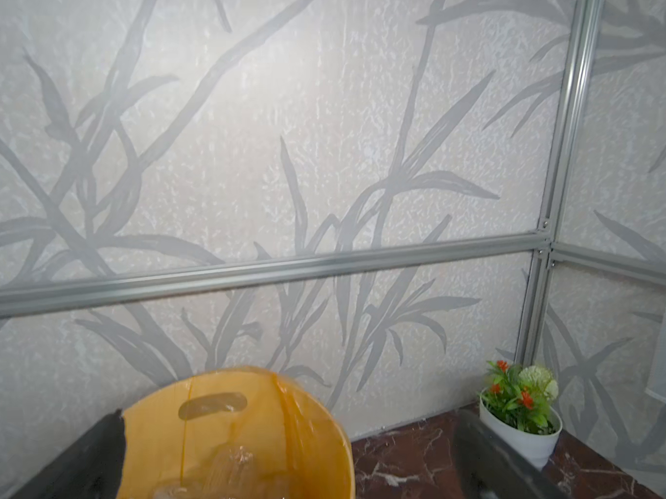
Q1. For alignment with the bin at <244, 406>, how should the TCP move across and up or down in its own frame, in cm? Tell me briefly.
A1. You'd move 5.2 centimeters to the left and 28.9 centimeters down.

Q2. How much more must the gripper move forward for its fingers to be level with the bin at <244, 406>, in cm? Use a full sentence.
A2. Counting only the direction the gripper points, the bin at <244, 406> is ahead of the jaw tips by 24.2 centimeters.

